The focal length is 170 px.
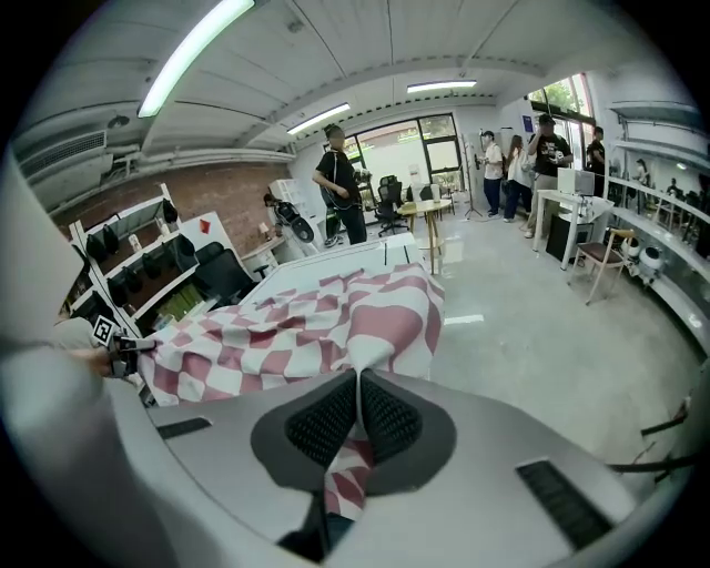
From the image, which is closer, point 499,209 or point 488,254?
point 488,254

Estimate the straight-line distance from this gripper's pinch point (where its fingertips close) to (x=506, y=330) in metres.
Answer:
1.722

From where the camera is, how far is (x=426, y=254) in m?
2.626

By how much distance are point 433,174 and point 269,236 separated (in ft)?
17.211

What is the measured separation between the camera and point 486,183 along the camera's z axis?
3.044 m

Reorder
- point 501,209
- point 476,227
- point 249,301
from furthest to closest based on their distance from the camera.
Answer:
point 501,209 → point 476,227 → point 249,301

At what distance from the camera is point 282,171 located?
14.999 ft

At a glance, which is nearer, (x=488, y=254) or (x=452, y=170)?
(x=488, y=254)

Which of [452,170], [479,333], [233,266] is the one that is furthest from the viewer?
[452,170]

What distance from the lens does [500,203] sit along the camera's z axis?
3.824 metres

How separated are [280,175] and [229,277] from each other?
4.328m

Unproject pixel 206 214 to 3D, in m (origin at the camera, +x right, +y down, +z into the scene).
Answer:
(-2.138, -1.063, 1.812)

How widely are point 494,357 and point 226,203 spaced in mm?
4769

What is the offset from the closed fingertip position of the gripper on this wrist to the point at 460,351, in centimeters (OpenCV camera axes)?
(84.4, 44.7, 110.5)

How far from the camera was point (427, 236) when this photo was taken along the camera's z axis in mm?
3342

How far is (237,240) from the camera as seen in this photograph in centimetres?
305.1

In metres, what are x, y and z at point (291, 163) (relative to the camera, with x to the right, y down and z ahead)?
(-2.285, -4.321, 4.804)

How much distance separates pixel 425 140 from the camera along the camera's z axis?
403.4cm

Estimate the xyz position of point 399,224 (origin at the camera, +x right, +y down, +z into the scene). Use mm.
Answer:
(1105, -1710, 4226)

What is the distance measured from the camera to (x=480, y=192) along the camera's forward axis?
392.8 centimetres

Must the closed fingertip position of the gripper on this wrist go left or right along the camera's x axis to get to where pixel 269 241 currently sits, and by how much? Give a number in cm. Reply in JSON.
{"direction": "left", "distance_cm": 212.8}

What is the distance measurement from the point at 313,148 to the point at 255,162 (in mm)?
2021

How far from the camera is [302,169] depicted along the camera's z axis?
489.1cm

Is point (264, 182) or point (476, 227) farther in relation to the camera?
point (264, 182)

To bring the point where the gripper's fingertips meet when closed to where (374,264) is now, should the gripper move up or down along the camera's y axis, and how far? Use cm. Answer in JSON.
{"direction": "up", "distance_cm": 16.0}

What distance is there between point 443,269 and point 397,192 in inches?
87.23

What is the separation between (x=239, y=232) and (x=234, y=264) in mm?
1607
